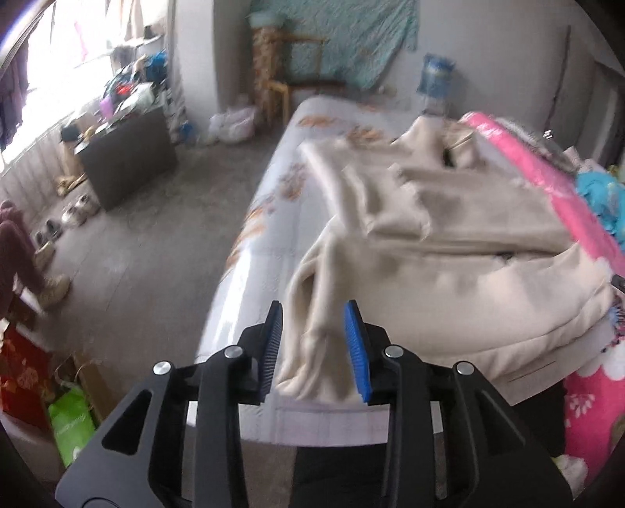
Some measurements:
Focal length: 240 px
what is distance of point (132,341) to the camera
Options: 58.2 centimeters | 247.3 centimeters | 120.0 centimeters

58.2 centimeters

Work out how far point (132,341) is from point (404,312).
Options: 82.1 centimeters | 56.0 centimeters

82.1 centimeters

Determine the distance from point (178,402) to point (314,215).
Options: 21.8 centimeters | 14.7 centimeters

21.8 centimeters

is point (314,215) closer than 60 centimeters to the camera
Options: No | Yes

Yes

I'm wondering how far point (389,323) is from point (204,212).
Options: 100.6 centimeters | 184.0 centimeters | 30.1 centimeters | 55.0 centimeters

100.6 centimeters

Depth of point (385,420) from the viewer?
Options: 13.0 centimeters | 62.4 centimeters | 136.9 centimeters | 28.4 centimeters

13.0 centimeters

